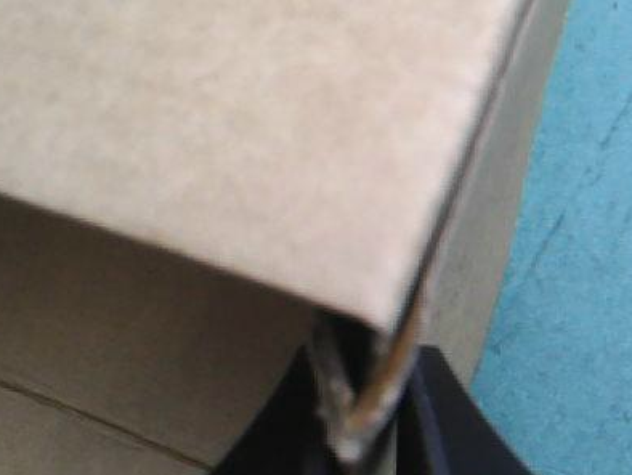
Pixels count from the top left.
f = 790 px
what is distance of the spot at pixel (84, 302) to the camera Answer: Somewhere near 0.279 metres.
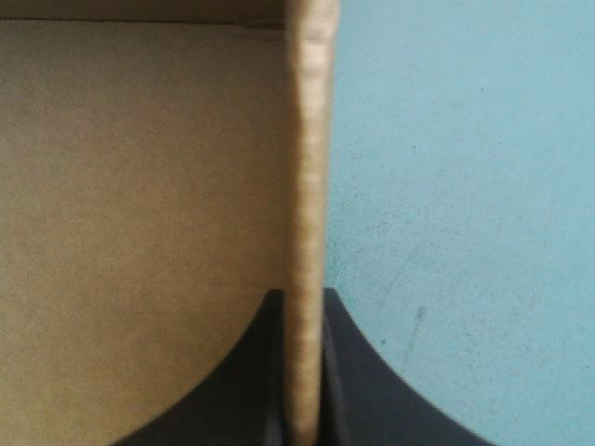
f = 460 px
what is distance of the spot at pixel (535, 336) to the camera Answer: Somewhere near 0.367 metres.
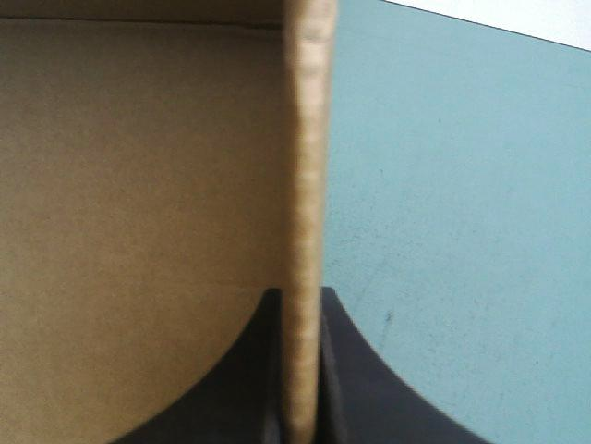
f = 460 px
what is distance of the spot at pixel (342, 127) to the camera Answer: Somewhere near 0.481 metres.
